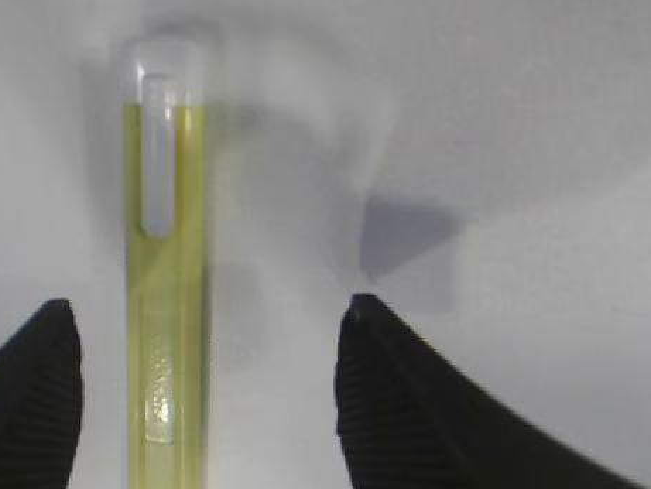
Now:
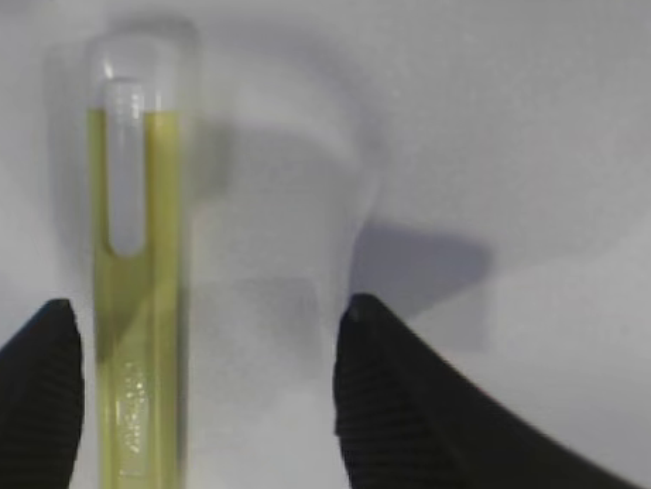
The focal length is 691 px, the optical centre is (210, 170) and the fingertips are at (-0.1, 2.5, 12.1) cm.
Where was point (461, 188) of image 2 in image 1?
[447, 167]
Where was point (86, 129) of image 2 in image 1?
[122, 122]
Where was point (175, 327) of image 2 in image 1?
[200, 302]
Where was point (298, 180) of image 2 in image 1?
[306, 161]
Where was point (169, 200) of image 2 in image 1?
[195, 184]
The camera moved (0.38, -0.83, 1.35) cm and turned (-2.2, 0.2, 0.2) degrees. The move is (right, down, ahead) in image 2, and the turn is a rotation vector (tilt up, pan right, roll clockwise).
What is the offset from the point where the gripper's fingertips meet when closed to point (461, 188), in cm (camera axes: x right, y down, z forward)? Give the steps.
Same point in image 1: (447, 167)
Lens distortion: small
Without the rotation = (447, 167) rotated by (2.2, -0.2, -0.2) degrees = (444, 140)
Disparity in y = 140 - 188 = -48 px
Pixels from centre = 140 - 170 = -30 px
Depth = (focal length · move down - pixels from centre · move ahead) / disparity = (691 · (-0.83) - (-30) · 1.35) / (-48) = (-573.53 - (-40.5)) / (-48) = -533.03 / (-48) = 11.1 cm
Right of the camera = (x - centre x) · depth / focal length = (461 - 210) · 11.1 / 691 = 4.0 cm
Down from the camera = (y - centre y) · depth / focal length = (188 - 170) · 11.1 / 691 = 0.3 cm
From the fingertips = (right, down, depth) - fingertips = (4.0, 0.3, 11.1) - (-0.1, 2.5, 12.1) = (4.1, -2.2, -1.0) cm
Between the fingers? no
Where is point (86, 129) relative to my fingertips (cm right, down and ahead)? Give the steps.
Same point in image 1: (122, 122)
Lens distortion: small
Without the rotation = (122, 122) rotated by (2.2, -0.2, -0.2) degrees = (119, 96)
Disparity in x = 119 - 86 = 33 px
Pixels from centre = 119 - 210 = -91 px
Depth = (focal length · move right - pixels from centre · move ahead) / disparity = (691 · 0.38 - (-91) · 1.35) / 33 = (262.58 - (-122.85)) / 33 = 385.43 / 33 = 11.7 cm
Right of the camera = (x - centre x) · depth / focal length = (86 - 210) · 11.7 / 691 = -2.1 cm
Down from the camera = (y - centre y) · depth / focal length = (129 - 170) · 11.7 / 691 = -0.7 cm
From the fingertips = (right, down, depth) - fingertips = (-2.1, -0.7, 11.7) - (-0.1, 2.5, 12.1) = (-2.0, -3.2, -0.4) cm
Between the fingers? no
